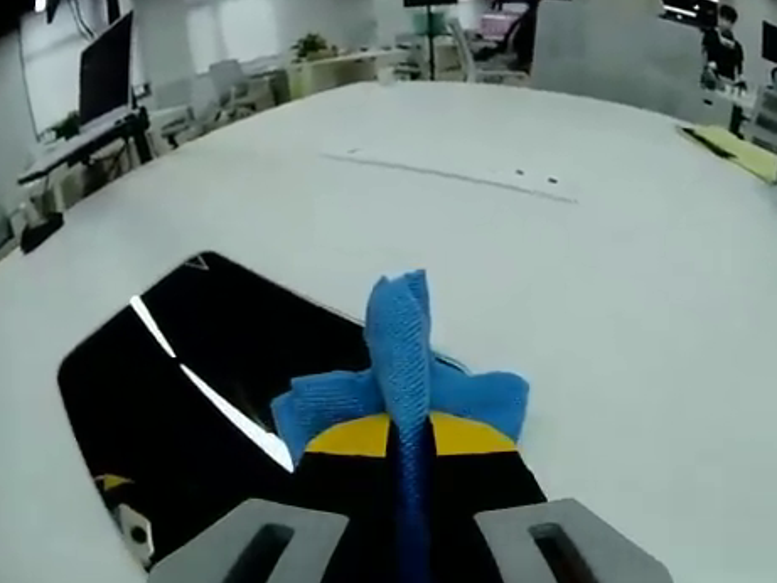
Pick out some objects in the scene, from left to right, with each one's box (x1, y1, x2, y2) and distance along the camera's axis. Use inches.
- office chair: [148, 76, 190, 120], 138.0 in
- office chair: [189, 74, 228, 138], 149.8 in
- office chair: [209, 59, 271, 120], 143.1 in
- green potted plant: [292, 32, 334, 62], 144.2 in

